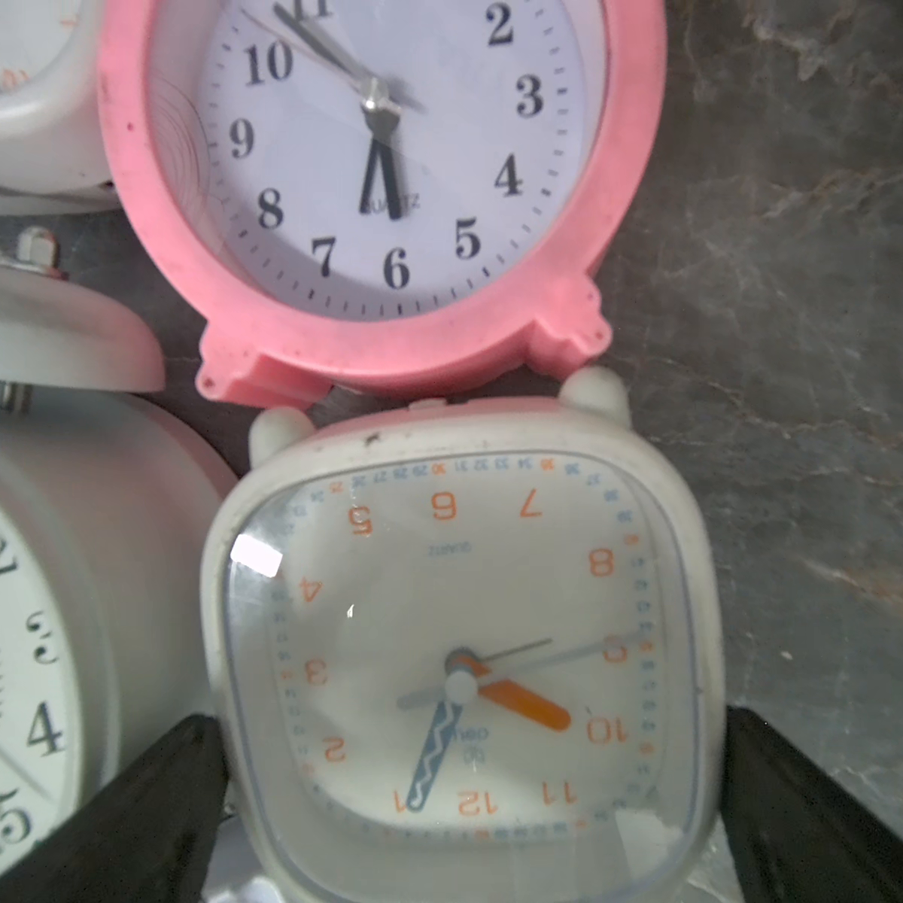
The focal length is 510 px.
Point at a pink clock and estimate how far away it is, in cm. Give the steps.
Position in the image: (378, 164)
Opposite edges: (123, 203), (629, 203)
Span in the image = 629 - 123 = 506 px
True span ≈ 9.3 cm
Depth = focal length · true span / span in the image = 510 · 9.3 / 506 = 9.4 cm
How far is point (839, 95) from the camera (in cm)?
12.2
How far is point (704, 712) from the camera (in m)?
0.09
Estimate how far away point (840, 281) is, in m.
0.12
